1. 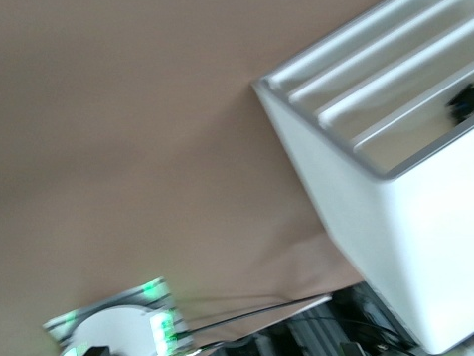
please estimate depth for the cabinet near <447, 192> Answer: 31.8 cm from the camera.
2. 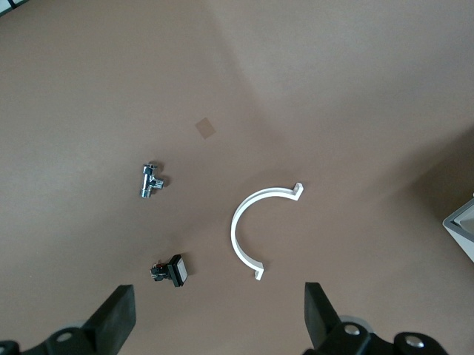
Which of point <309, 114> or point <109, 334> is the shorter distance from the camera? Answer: Point <109, 334> is the nearer one.
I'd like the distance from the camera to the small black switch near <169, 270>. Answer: Roughly 51.7 cm.
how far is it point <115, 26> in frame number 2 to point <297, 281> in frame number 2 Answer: Best guess: 54.9 cm.
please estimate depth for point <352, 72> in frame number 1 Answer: Roughly 45.9 cm.
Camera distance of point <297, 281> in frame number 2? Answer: It's roughly 56.8 cm from the lens.
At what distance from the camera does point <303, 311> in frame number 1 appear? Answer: That's 93.2 cm.
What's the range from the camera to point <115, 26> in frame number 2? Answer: Its depth is about 43.9 cm.
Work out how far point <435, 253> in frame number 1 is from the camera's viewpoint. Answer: Maybe 36.0 cm.
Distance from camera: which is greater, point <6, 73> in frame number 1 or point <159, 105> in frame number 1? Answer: The more distant is point <159, 105> in frame number 1.
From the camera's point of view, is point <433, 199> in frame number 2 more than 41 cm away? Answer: yes
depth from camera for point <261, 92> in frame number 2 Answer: Around 47.3 cm.
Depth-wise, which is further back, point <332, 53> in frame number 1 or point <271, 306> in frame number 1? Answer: Point <271, 306> in frame number 1, by depth.
